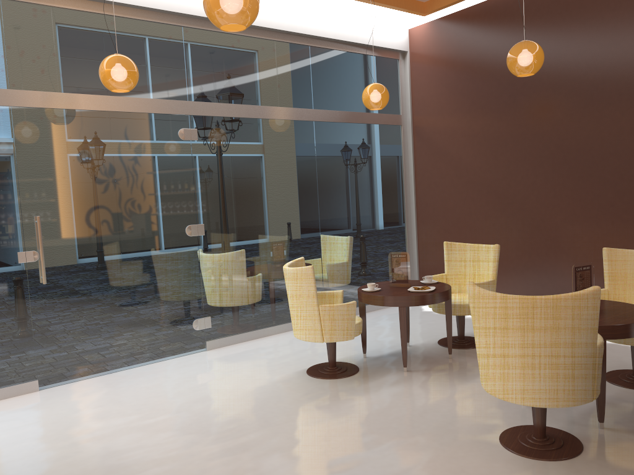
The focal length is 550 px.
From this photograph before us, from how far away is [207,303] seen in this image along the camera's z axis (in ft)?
19.3

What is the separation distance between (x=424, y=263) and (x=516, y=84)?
2.66m

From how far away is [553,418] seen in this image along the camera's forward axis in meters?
3.71

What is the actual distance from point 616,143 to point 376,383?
3.39 metres

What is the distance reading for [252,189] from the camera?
6189 mm

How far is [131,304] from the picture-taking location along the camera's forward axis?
537 centimetres

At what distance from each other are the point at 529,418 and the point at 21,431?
361 centimetres

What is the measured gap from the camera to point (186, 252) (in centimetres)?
572

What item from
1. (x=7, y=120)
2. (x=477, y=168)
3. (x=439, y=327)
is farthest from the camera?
(x=477, y=168)

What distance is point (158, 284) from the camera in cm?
554

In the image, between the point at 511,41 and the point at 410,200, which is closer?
the point at 511,41

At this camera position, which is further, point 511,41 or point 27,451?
point 511,41

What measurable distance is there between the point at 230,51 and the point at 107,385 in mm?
3644

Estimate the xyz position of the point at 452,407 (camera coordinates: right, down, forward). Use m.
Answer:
(0.99, 1.24, 3.99)

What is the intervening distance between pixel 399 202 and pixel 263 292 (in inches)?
97.4

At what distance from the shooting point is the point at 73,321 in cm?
505

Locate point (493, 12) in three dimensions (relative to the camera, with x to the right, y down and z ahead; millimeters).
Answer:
(2084, -2663, 6497)

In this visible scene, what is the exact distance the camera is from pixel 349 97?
7039mm

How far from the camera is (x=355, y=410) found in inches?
159

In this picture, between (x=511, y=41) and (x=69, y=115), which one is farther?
(x=511, y=41)

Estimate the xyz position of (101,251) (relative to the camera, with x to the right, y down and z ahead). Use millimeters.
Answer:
(-2033, 132, 5188)

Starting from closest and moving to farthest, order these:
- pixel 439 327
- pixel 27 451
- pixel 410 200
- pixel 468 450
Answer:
pixel 468 450 < pixel 27 451 < pixel 439 327 < pixel 410 200

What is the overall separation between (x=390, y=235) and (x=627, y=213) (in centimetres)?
298
